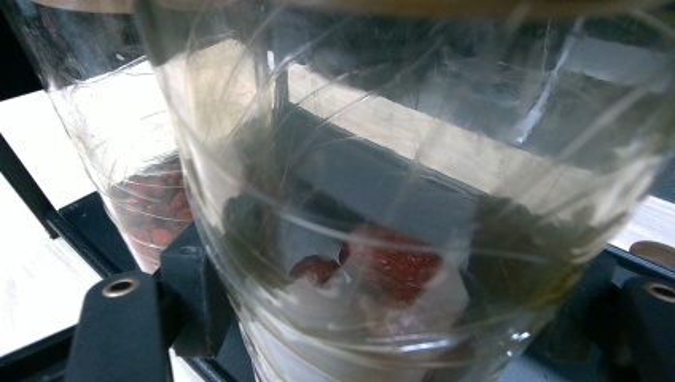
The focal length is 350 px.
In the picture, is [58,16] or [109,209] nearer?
[58,16]

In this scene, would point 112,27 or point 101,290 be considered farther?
point 112,27

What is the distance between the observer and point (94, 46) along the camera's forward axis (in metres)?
0.09

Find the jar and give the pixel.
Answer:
(414, 198)

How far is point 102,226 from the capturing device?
209 mm

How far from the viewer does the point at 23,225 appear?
22.5 cm

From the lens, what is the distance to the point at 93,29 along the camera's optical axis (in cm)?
8.6

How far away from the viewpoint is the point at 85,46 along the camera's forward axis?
0.292 feet

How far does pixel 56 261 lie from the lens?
0.673 ft

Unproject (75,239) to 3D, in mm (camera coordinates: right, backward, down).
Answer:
(-150, -197, 28)

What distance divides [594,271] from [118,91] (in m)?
0.12

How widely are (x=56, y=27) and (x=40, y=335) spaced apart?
0.16 metres

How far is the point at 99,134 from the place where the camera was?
0.10 m

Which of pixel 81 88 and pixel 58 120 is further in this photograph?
pixel 58 120

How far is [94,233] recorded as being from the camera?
20.5cm

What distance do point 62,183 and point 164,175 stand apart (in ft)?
0.72

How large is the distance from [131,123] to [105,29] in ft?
0.09

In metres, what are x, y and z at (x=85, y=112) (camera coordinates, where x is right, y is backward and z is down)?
(-0.074, -0.100, -0.023)
